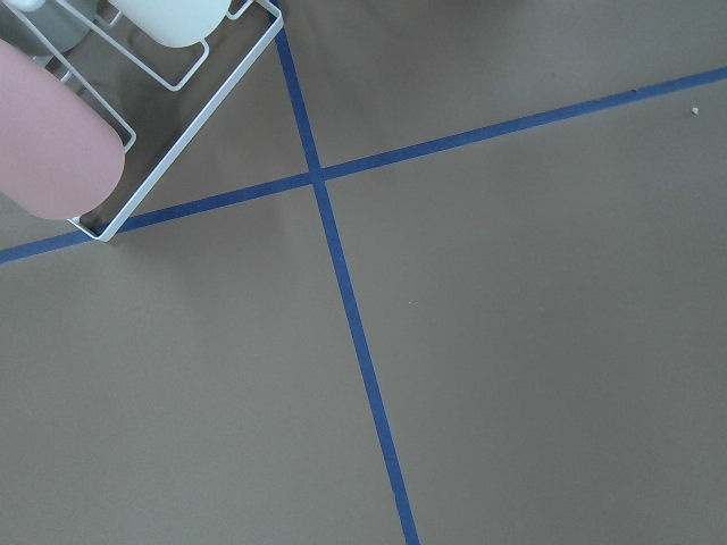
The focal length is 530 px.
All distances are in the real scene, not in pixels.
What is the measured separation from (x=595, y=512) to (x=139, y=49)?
0.506 metres

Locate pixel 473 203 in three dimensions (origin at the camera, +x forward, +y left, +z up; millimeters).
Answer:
(418, -86, 57)

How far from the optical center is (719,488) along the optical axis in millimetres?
408

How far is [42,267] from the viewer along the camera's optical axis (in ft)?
1.333

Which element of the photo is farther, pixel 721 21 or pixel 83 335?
pixel 721 21

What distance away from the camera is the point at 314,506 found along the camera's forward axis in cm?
40.0

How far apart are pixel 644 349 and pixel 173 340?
1.203ft

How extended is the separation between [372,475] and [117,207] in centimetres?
28.4

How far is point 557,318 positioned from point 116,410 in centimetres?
34.6

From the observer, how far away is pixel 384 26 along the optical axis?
42.6cm

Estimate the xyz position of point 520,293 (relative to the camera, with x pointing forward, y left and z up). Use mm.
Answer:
(415, -123, -14)

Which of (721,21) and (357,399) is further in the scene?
(721,21)

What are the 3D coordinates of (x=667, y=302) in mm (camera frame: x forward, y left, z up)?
(417, -239, -21)

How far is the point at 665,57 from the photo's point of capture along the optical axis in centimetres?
42.9

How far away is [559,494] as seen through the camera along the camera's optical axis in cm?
40.5

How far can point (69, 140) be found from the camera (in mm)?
309

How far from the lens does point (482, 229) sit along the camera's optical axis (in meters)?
0.417

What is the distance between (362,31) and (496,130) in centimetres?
13.4

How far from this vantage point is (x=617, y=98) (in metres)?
0.426

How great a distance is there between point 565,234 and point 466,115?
12.3 centimetres
